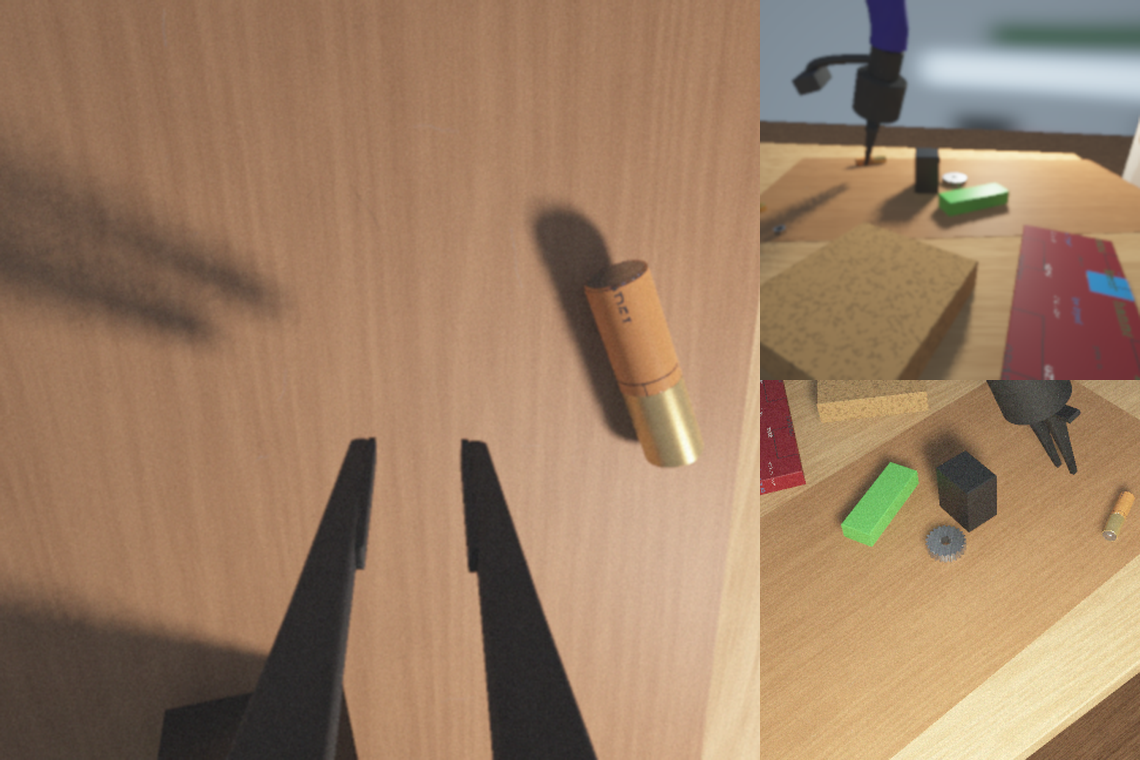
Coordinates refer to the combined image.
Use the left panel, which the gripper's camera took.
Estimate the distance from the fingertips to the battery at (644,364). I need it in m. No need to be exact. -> Straight-line range from the fingertips to the battery at (644,364): 0.07 meters.
